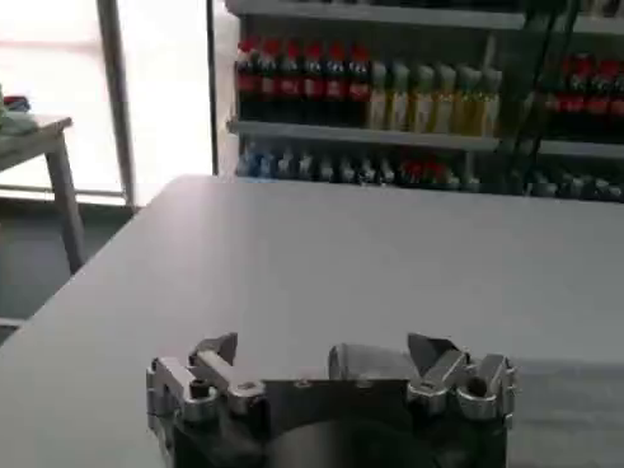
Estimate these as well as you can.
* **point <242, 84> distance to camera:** 1.3 meters
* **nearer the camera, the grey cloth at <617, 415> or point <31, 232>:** the grey cloth at <617, 415>
